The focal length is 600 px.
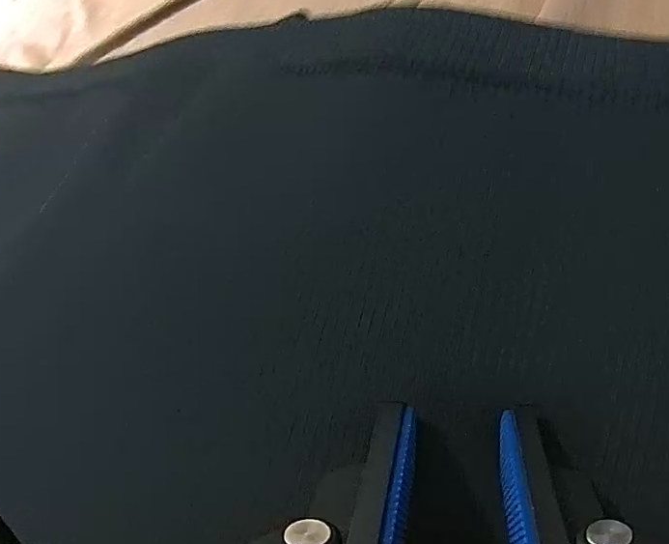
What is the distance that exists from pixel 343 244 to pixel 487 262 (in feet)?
0.135

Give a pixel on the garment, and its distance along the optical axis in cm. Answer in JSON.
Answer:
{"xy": [561, 248], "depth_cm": 14.4}

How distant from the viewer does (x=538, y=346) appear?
5.37 inches

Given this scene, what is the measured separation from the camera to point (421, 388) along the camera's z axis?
0.140 m

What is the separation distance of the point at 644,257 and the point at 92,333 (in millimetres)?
172

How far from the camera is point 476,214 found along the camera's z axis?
0.511 ft

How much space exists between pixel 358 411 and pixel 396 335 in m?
0.021

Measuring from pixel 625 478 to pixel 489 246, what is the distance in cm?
6.7

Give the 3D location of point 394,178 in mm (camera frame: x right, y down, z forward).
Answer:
(17, -27, 170)

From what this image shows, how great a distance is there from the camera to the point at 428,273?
154 millimetres

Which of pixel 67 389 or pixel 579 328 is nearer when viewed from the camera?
pixel 579 328

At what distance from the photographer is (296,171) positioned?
0.185 meters

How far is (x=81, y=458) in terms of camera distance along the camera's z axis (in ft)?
0.568

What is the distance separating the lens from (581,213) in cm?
14.5

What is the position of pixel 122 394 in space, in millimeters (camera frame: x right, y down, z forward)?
(-67, 37, 177)

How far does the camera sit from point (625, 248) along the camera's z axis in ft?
0.450
